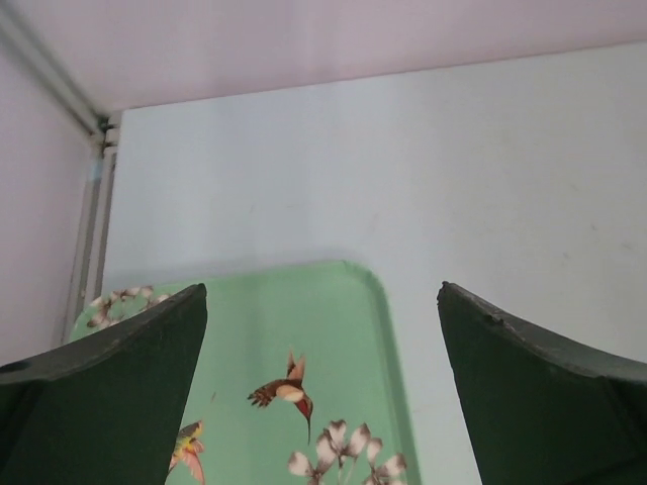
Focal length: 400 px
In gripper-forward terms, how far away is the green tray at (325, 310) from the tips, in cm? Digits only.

11.4

